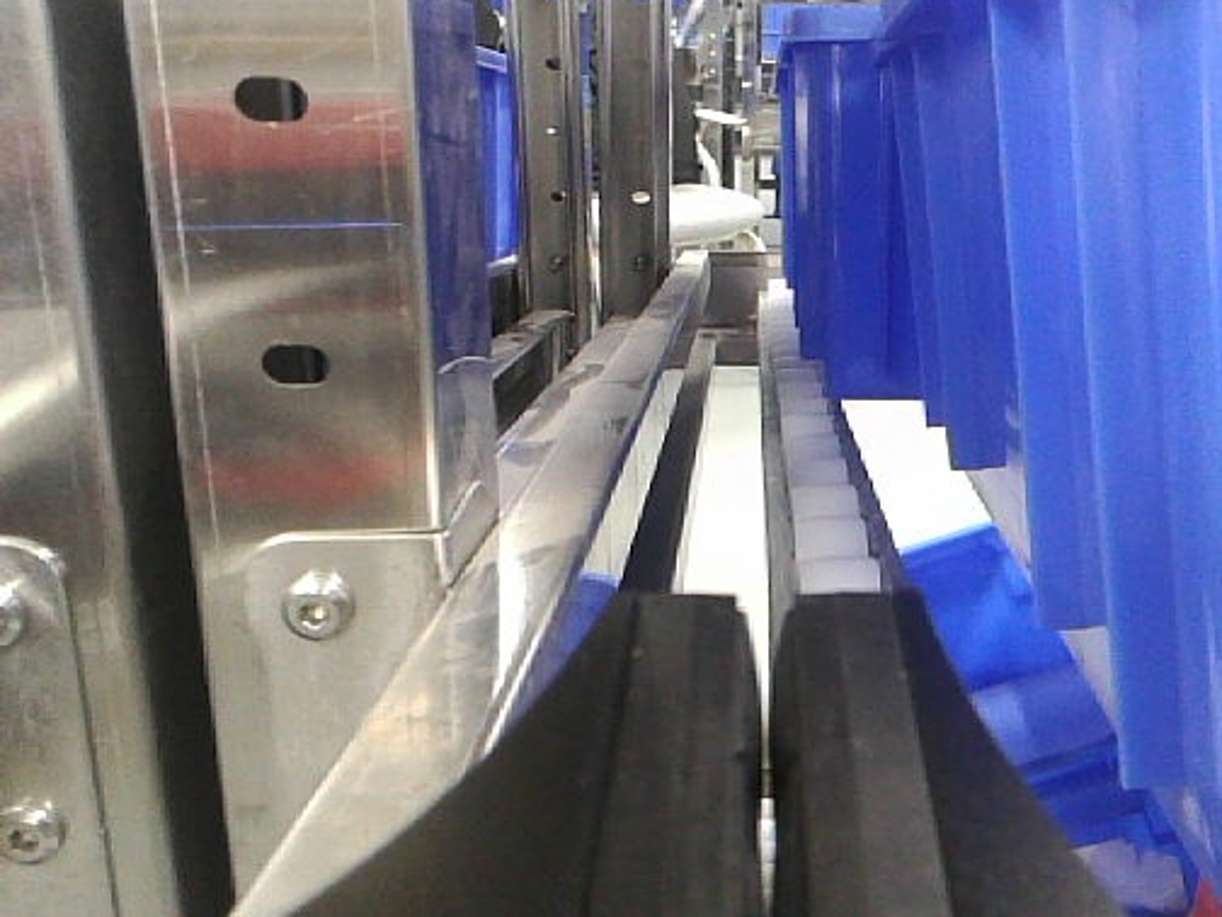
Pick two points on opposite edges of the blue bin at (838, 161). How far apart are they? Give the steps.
Actual span ≈ 16.9 cm
Edge pixels: (825, 5), (859, 396)
Span in the image = sqrt((859 - 825)^2 + (396 - 5)^2) = 392 px
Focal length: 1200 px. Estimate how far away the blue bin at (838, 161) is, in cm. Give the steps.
Distance = focal length * actual span / span in the image = 1200 * 16.9 / 392 = 51.7 cm
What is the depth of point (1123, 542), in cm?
20.2
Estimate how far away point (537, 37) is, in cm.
85.1
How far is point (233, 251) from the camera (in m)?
0.22
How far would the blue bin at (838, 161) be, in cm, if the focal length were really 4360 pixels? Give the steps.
Distance = focal length * actual span / span in the image = 4360 * 16.9 / 392 = 188.0 cm
